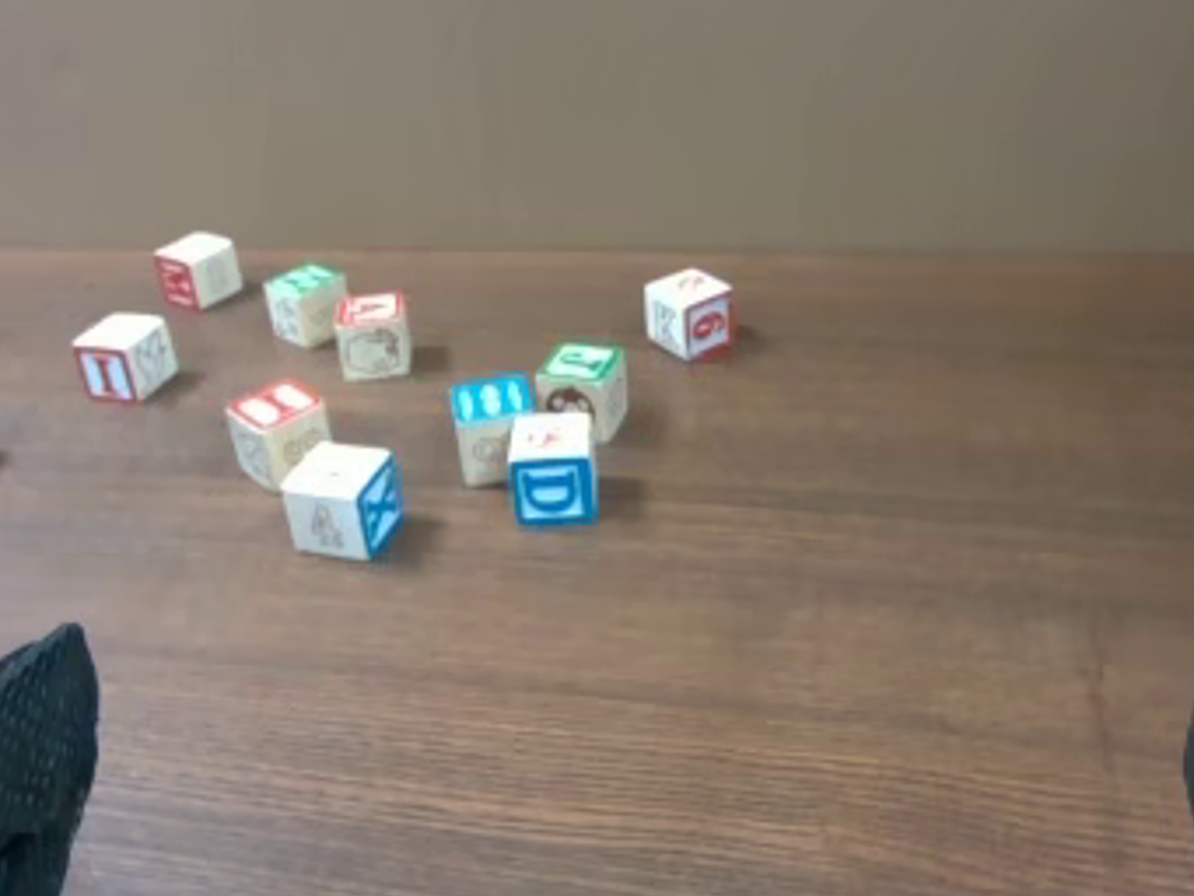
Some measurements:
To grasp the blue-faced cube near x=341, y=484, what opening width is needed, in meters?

The blue-faced cube near x=341, y=484: about 0.040 meters.

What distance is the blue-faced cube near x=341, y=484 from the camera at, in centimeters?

The depth is 39.9 centimeters.

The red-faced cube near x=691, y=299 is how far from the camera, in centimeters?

Approximately 51.2 centimeters.

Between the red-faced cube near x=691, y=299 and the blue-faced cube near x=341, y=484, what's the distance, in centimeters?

Approximately 18.2 centimeters.

